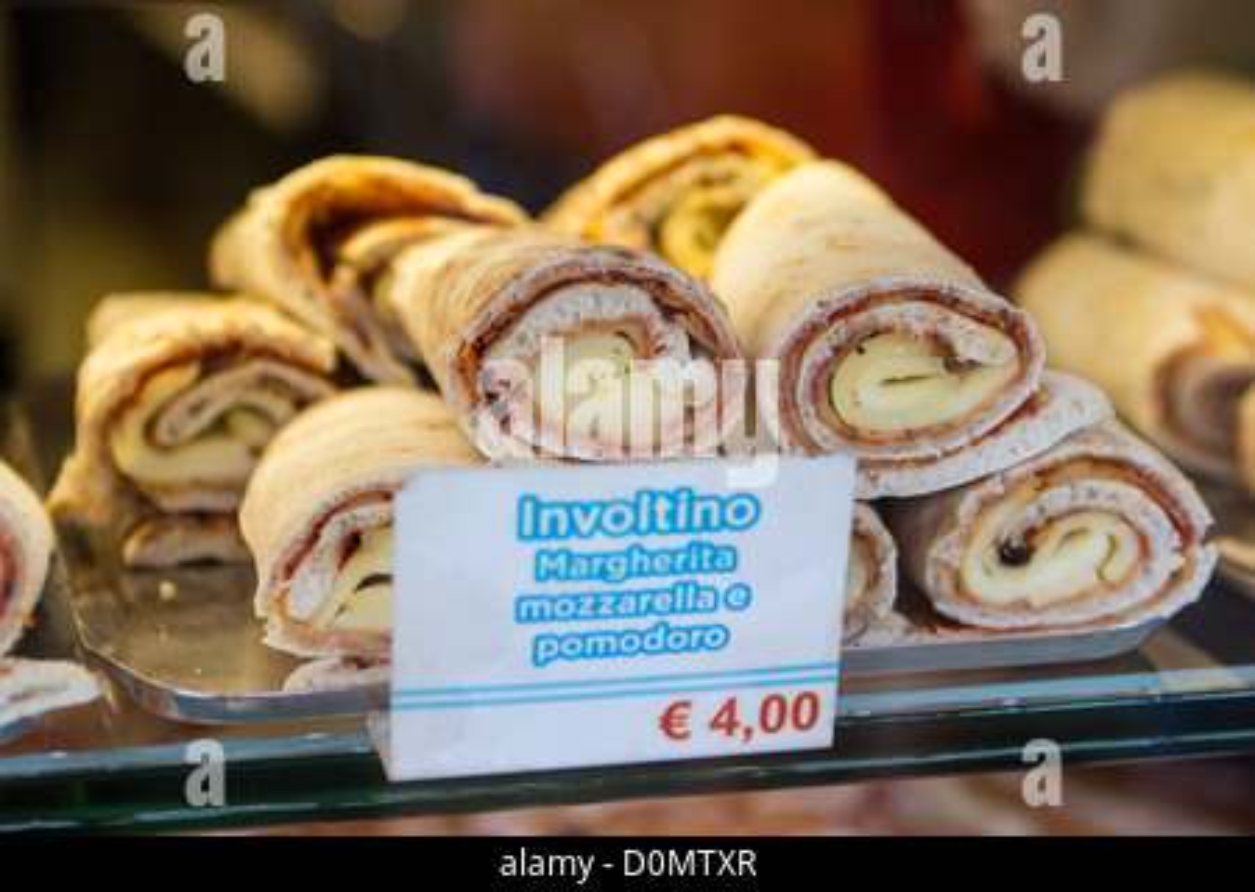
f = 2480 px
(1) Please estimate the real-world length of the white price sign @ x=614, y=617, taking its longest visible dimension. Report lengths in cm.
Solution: My estimate is 12.3 cm.
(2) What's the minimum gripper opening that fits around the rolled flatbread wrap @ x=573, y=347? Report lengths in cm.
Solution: Looks like 6.1 cm.
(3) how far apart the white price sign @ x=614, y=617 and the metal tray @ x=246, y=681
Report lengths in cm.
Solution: My estimate is 11.2 cm.
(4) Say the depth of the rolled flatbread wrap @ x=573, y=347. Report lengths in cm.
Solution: Approximately 68.7 cm.
